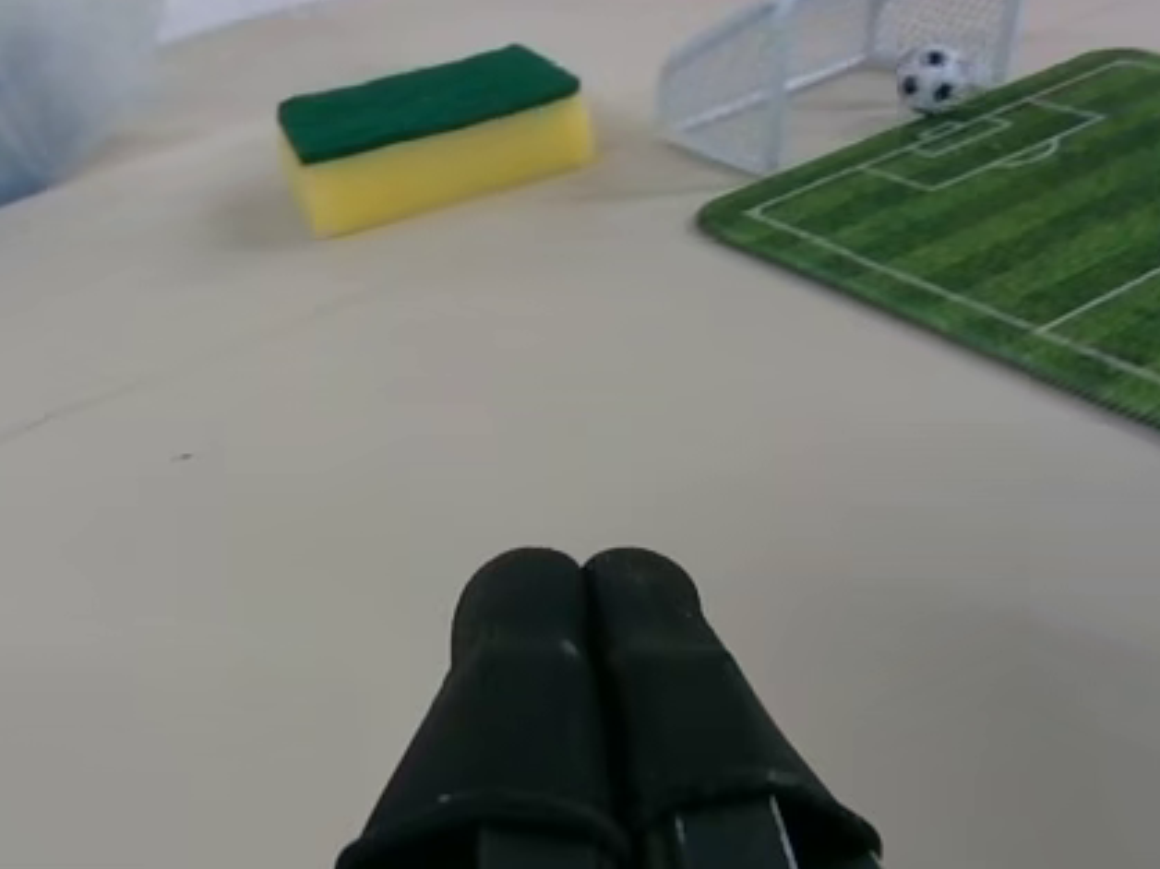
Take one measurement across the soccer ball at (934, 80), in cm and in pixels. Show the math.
Real size ≈ 2.5 cm
Endpoints: (898, 80), (973, 80)
Size in the image = 973 - 898 = 75 px
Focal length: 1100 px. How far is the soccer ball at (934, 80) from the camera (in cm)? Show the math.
Distance = focal length · real size / size in the image = 1100 · 2.5 / 75 = 36.7 cm
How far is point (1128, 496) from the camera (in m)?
0.210
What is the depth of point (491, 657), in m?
0.077
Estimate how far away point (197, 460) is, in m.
0.274
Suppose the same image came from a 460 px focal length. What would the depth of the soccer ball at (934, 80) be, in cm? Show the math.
Distance = focal length · real size / size in the image = 460 · 2.5 / 75 = 15.3 cm
